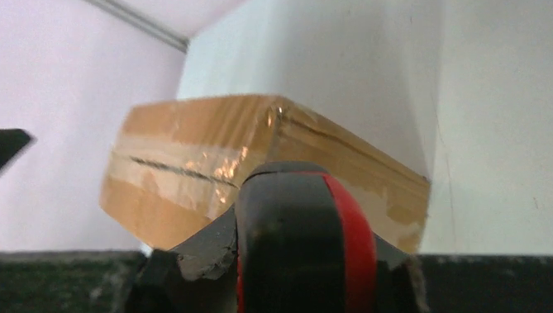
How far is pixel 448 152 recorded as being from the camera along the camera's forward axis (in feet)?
1.14

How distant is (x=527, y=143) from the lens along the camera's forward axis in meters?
0.30

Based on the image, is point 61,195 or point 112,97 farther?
point 112,97

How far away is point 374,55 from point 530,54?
180mm

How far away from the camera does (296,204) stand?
6.6 cm

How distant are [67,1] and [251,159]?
2.716ft

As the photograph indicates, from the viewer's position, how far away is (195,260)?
0.07 m

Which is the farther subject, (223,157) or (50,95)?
(50,95)

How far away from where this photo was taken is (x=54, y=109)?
0.78 m

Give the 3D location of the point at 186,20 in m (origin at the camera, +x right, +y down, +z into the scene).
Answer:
(-0.226, -0.344, 0.898)

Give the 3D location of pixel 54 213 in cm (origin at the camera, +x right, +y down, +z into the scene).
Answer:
(-46.1, 11.9, 75.3)

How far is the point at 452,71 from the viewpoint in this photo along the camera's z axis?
0.37 meters

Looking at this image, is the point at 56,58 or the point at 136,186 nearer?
the point at 136,186

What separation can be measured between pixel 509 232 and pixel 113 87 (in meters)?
0.86

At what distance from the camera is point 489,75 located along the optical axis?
0.34m

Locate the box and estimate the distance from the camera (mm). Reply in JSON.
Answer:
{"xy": [199, 147], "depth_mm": 280}

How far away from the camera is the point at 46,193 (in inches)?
29.42

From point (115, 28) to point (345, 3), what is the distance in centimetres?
62.5

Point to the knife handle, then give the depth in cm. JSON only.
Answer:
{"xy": [303, 258], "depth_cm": 5.9}
